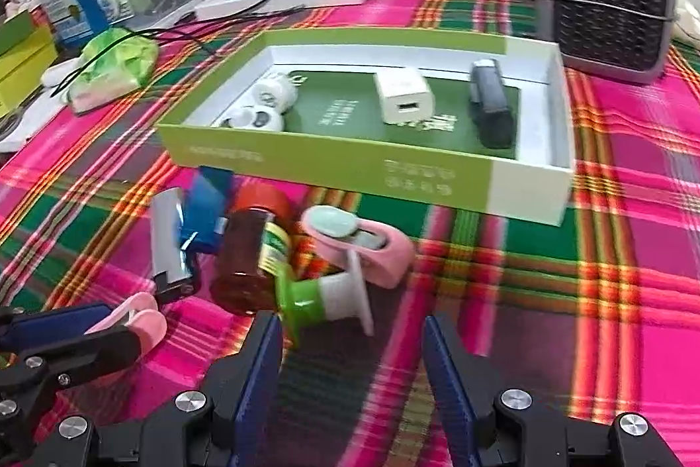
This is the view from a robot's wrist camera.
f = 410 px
How far is the white charger near x=404, y=93 to the brown bottle near x=257, y=237, in inches? Reply in plain English.
5.3 in

Longest visible extent of the brown bottle near x=257, y=237, in inches? Reply in plain English.
Around 2.4 in, longest side.

0.5 in of clearance, enough for the white charger near x=404, y=93?
no

Could you estimate how far the white charger near x=404, y=93 is from the camera, in inches? Reply in plain English.
I'd say 9.4 in.

